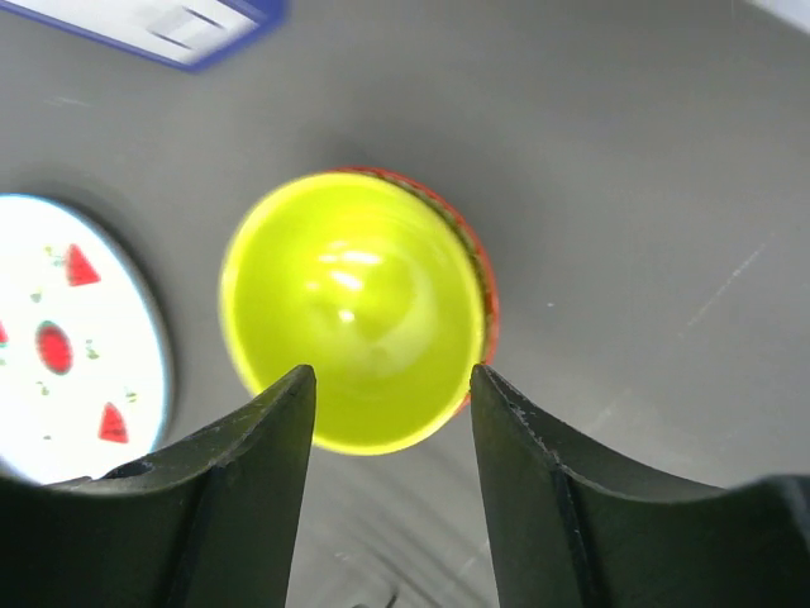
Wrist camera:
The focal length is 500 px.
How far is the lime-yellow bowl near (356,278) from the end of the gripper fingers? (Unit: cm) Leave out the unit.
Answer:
9.1
